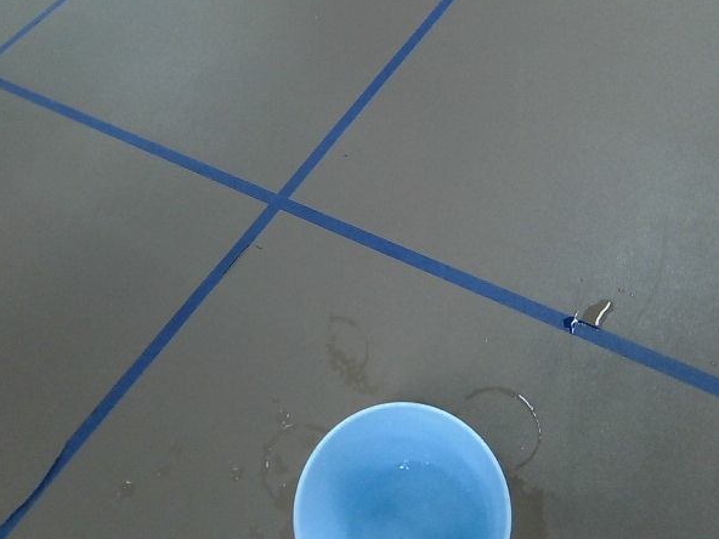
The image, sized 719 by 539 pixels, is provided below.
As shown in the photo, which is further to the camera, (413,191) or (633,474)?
(413,191)

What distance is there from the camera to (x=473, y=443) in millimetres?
211

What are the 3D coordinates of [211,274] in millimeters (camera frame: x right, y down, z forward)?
(-97, 4, 371)

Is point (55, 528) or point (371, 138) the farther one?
point (371, 138)

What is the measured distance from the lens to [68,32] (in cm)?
57.1

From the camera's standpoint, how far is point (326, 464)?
22.0 centimetres

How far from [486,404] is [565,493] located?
2.18 inches

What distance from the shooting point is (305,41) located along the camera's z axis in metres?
0.489

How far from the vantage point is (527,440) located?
0.281m

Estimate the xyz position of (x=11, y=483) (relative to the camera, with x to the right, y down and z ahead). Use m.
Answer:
(-0.197, 0.122, 0.317)

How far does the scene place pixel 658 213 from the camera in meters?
0.336

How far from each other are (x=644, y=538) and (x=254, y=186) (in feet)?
1.035

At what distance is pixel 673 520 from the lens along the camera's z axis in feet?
0.822

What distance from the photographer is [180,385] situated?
33.2cm

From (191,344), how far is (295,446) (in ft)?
0.317

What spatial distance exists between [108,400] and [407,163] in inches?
9.67

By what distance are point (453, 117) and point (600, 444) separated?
9.64 inches

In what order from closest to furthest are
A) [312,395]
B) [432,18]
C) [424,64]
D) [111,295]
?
[312,395] → [111,295] → [424,64] → [432,18]

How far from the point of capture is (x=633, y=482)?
26.2cm

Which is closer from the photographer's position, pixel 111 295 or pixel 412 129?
pixel 111 295

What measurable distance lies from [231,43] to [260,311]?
28.5 centimetres

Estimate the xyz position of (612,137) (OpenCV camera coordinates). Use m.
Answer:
(0.169, -0.088, 0.373)

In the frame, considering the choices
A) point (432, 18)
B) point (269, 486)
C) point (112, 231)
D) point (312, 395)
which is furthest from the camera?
point (432, 18)
